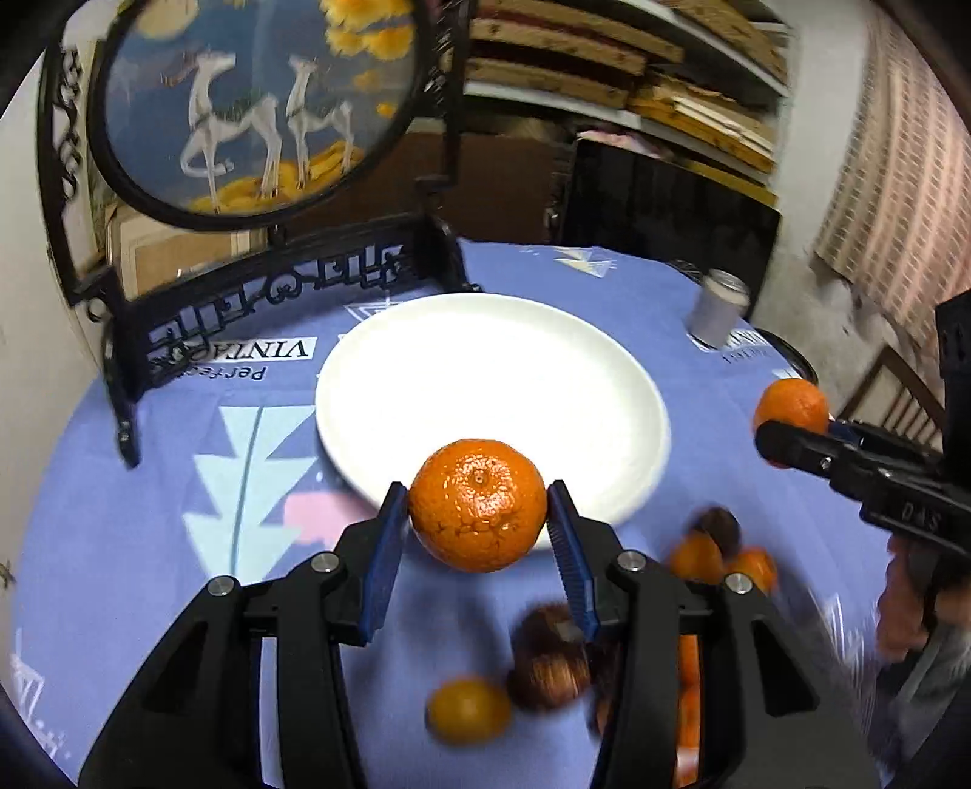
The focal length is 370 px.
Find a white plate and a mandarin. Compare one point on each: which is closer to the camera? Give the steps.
White plate: at (486, 377), depth: about 31.2 cm
Mandarin: at (478, 505), depth: about 10.4 cm
Comparison: 10.4 < 31.2
Answer: mandarin
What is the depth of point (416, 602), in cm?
17.7
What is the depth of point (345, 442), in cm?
22.0
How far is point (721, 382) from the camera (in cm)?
36.6
